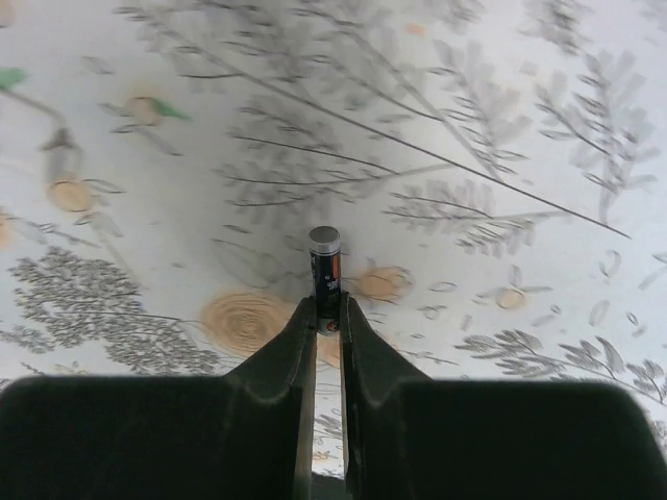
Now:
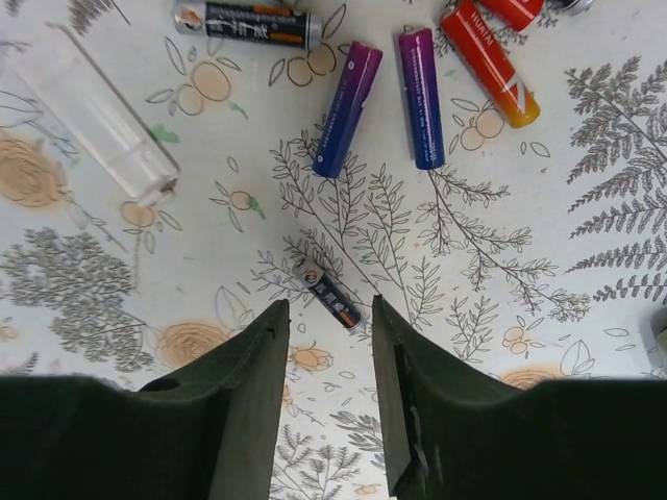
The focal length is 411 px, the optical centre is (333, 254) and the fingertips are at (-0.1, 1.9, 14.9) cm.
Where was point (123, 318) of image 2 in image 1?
[156, 322]
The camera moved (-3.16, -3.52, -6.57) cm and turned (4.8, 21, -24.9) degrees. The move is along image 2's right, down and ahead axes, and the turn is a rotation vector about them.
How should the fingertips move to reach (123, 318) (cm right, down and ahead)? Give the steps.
Match in image 1: (156, 322)
Lens distortion: small
With the camera's turn undone = (156, 322) rotated by (-4.8, -21, 24.9) degrees = (-94, 237)
Parallax in x = -94 − 123 = -217 px
Pixels from centre = -94 − 333 = -427 px
Depth = (focal length × move right − pixels from centre × move ahead) ÷ parallax = (411 × (-3.16) − (-427) × (-6.57)) ÷ (-217) = (-1298.76 − 2805.39) ÷ (-217) = -4104.15 ÷ (-217) = 18.9 cm
Right of the camera ≈ -9.8 cm
Down from the camera ≈ 3.0 cm
From the fingertips = (right, down, depth) − fingertips = (-9.8, 3.0, 18.9) − (-0.1, 1.9, 14.9) = (-9.7, 1.1, 4.0) cm
Between the fingers? no
